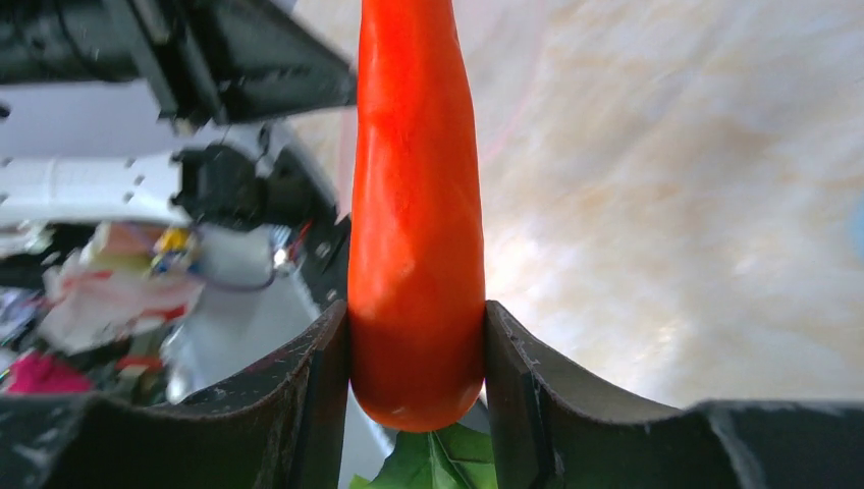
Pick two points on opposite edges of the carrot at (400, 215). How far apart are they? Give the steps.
Actual size ≈ 3.9 cm
Edge pixels: (352, 215), (481, 215)
Size in the image = 481 − 352 = 129 px
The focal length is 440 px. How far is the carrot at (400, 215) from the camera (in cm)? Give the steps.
Distance = focal length × actual size / size in the image = 440 × 3.9 / 129 = 13.3 cm
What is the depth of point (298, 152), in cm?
59.3
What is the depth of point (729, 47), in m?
0.258
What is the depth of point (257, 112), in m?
0.246
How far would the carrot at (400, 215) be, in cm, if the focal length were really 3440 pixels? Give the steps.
Distance = focal length × actual size / size in the image = 3440 × 3.9 / 129 = 104.0 cm
